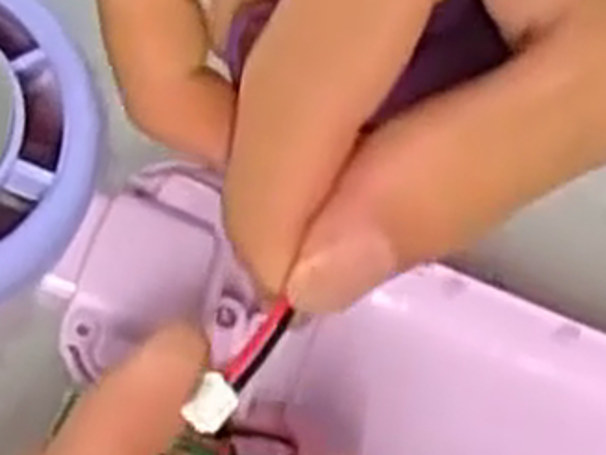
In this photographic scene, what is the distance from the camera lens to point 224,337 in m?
0.23

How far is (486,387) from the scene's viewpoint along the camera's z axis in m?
0.24

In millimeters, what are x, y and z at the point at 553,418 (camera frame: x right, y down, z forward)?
(42, 32, 245)

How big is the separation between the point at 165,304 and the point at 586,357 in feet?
0.25

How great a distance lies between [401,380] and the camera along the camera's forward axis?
9.43 inches

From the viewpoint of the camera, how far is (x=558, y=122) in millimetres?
200

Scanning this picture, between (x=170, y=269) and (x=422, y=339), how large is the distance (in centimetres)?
4.7

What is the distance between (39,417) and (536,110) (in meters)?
0.10

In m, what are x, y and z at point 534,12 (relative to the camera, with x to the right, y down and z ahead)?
(0.033, -0.031, 0.205)

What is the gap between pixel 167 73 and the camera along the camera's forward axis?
0.21 metres

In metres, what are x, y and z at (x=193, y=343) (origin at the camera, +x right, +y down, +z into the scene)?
(-0.015, 0.016, 0.199)

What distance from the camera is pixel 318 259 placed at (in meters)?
0.20

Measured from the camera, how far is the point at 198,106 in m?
0.21

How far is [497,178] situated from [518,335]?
52mm

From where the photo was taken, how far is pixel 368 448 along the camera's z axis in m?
0.23

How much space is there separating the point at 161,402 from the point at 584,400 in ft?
0.28

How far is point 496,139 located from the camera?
200mm
